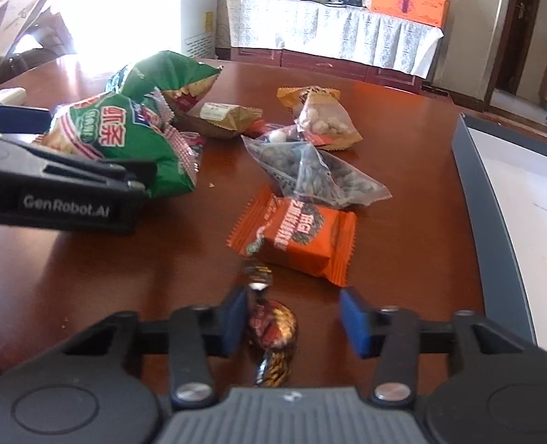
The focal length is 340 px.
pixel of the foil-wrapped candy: (272, 325)
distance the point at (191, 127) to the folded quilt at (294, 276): not visible
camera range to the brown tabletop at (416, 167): 12.0 inches
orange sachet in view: true
